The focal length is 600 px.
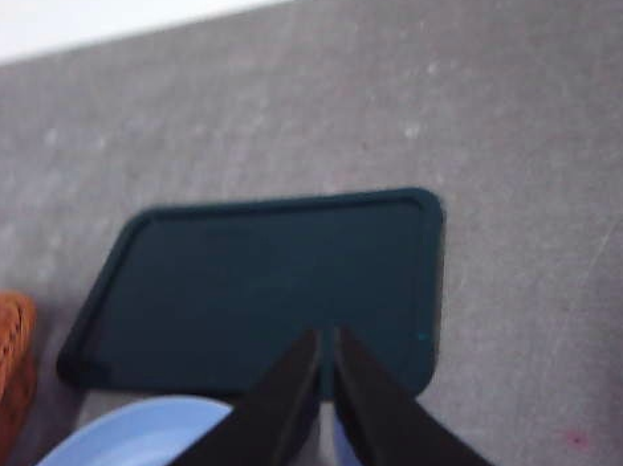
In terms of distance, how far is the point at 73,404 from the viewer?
0.420 m

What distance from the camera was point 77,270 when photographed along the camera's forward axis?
1.661 ft

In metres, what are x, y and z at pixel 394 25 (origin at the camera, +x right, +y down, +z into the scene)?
(0.085, -0.213, 0.603)

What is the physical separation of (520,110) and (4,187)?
0.510 metres

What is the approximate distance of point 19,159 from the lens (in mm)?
655

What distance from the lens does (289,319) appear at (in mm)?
401

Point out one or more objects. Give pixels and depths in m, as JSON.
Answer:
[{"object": "black tray", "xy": [259, 282], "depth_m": 0.430}, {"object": "plate", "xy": [139, 454], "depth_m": 0.373}]

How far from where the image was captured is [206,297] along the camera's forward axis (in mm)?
436

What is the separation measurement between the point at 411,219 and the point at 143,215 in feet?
0.759

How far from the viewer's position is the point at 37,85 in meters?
0.765

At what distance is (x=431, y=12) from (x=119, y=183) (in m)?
0.352

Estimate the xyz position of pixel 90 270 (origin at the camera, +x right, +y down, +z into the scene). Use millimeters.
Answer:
(-181, 31, 501)

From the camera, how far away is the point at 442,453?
0.253ft

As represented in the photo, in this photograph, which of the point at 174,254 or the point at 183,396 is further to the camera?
the point at 174,254

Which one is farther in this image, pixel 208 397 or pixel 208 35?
pixel 208 35

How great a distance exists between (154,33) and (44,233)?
13.09 inches

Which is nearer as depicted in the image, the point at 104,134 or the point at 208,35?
the point at 104,134

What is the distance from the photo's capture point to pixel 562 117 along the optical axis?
45.0cm
